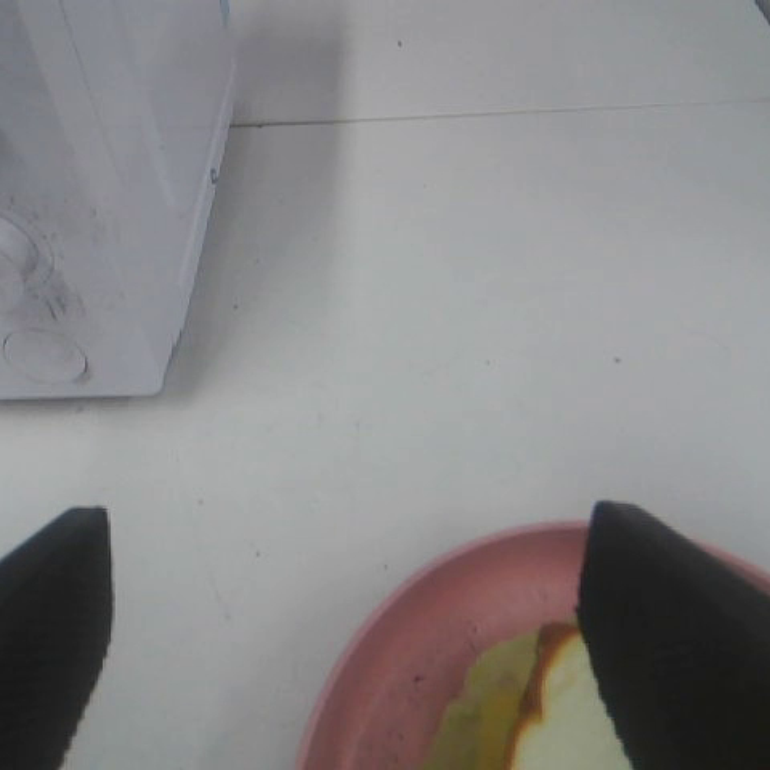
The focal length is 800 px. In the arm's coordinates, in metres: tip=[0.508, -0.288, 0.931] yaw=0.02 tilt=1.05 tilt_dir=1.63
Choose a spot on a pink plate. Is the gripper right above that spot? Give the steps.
Pink plate: pixel (491, 592)
Going straight down, the gripper lands: below the picture
Offset right in the picture ≈ 0.047 m
Offset up in the picture ≈ 0.070 m
Picture right, in the arm's axes = (cos(yaw), sin(yaw)) = (cos(0.02), sin(0.02)) = (1.000, 0.020)
Picture up, in the arm's axes = (-sin(yaw), cos(yaw)) = (-0.020, 1.000)
Move = offset right * picture right + offset up * picture up = 0.047 * (1.000, 0.020) + 0.070 * (-0.020, 1.000) = (0.046, 0.071) m
New position = tip + move = (0.508, -0.288) + (0.046, 0.071) = (0.554, -0.217) m
Length of the move = sqrt(0.046^2 + 0.071^2) = 0.085 m
Lined up (within 0.02 m)? 0.085 >= 0.02, so no
